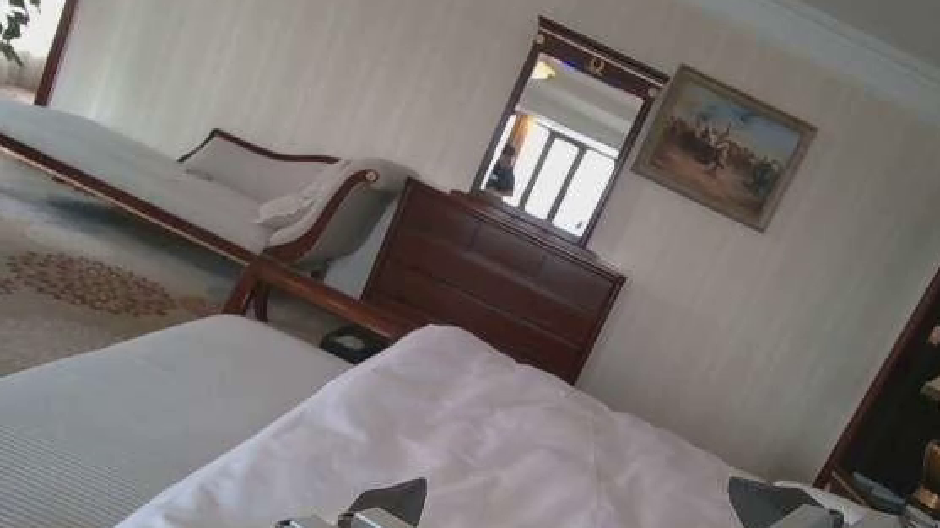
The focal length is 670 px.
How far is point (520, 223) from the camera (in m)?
3.277
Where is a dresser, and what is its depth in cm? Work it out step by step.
Location: (463, 264)
Opposite edges: (387, 235), (602, 320)
Size in pixels = √((602 - 387)² + (320 - 235)²) = 231 px
Actual size ≈ 114.5 cm
Distance from the camera = focal length × actual size / size in pixels = 670 × 114.5 / 231 = 332.1 cm
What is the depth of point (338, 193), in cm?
295.2
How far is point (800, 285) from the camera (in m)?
3.684
